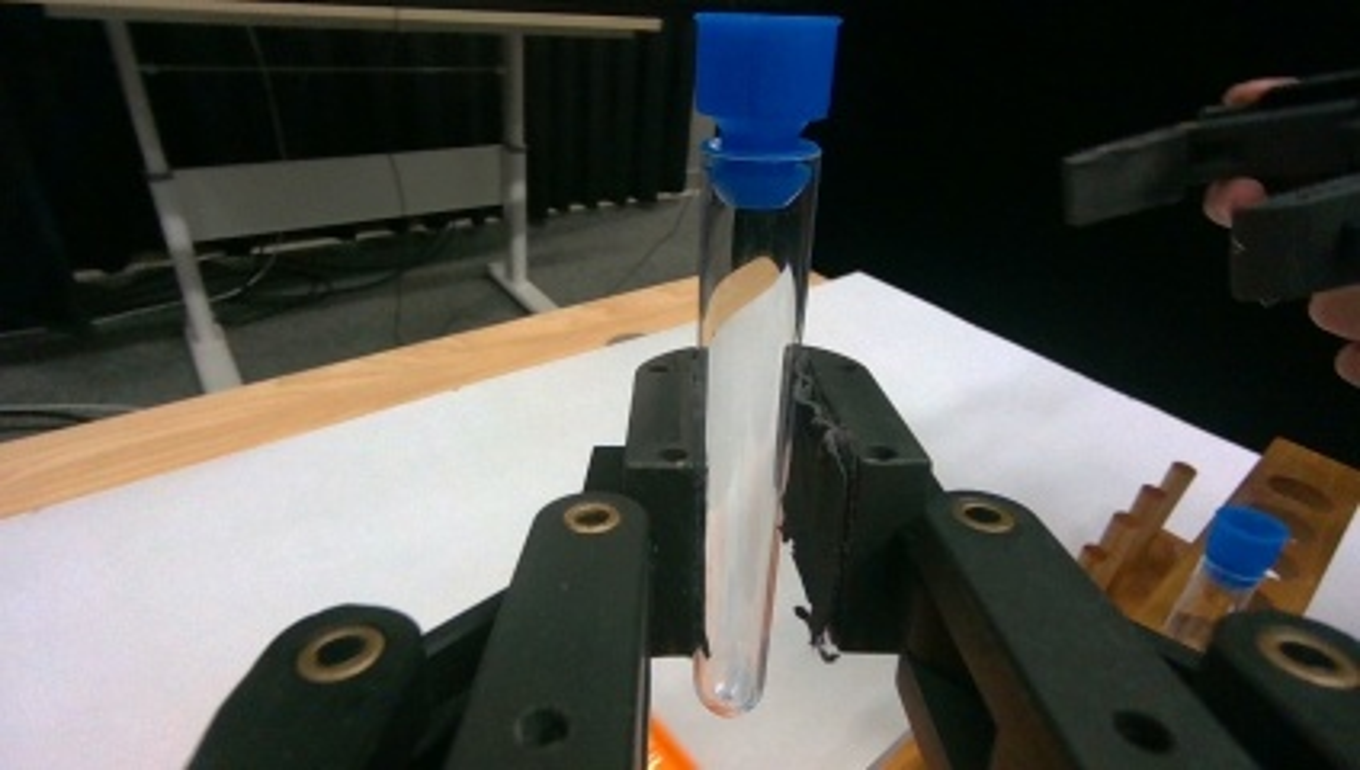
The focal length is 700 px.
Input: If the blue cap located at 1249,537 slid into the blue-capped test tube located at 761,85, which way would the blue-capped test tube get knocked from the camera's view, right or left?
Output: Left
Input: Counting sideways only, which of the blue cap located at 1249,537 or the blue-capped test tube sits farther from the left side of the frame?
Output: The blue cap
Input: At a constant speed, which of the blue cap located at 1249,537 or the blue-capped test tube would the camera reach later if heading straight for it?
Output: The blue cap
